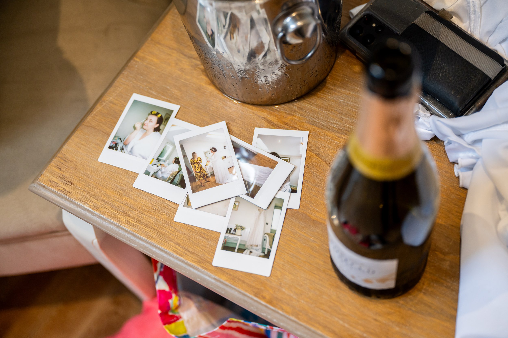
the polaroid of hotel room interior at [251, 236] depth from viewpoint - 48.8 centimeters.
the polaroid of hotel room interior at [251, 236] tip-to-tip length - 9.0 centimeters.
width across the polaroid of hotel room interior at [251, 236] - 5.6 centimeters.
